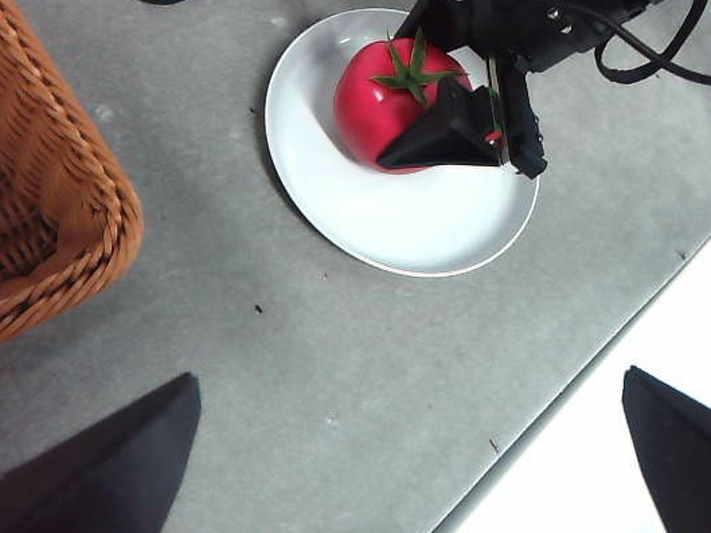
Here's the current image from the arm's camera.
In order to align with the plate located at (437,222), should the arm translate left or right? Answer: right
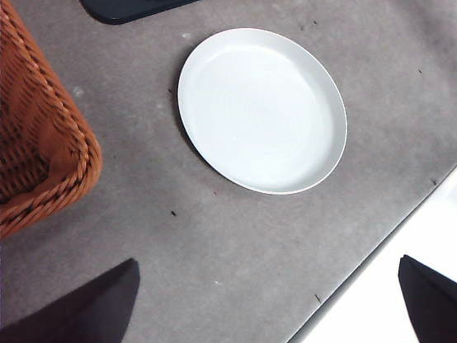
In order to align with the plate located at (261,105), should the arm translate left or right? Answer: left
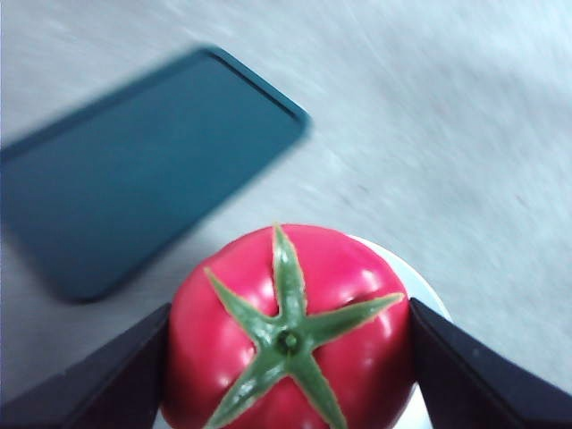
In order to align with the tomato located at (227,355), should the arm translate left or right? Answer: left
